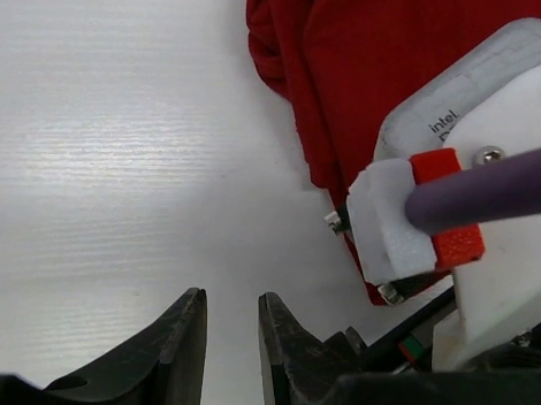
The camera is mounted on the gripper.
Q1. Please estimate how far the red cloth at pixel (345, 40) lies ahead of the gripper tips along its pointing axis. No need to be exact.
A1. 12 cm

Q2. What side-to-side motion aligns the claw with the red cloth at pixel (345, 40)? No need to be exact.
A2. 5 cm right

